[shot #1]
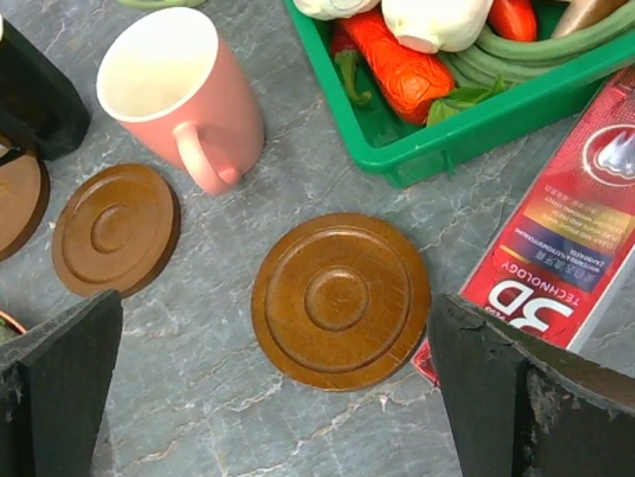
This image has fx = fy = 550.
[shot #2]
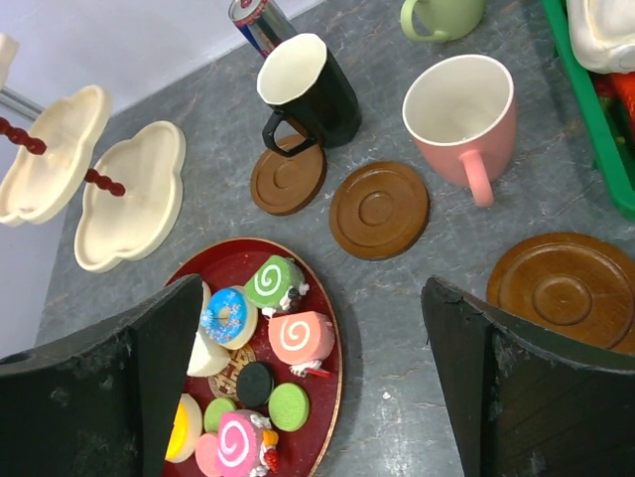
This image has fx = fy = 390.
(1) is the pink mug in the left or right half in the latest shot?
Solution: right
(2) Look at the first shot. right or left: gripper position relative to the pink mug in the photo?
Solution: right
